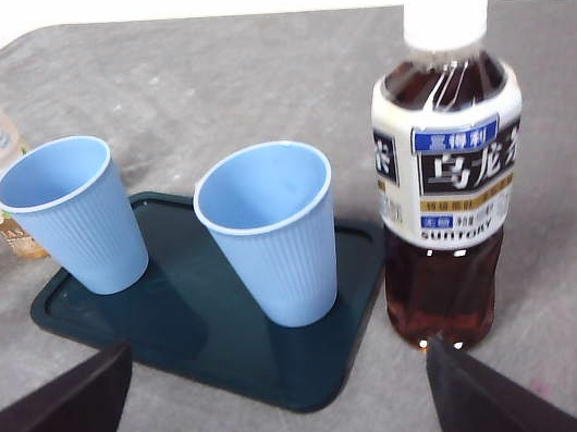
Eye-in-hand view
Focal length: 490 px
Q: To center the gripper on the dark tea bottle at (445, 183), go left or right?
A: right
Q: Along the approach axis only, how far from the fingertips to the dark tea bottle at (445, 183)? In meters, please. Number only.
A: 0.100
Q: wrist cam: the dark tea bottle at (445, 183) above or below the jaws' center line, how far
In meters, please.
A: 0.017 up
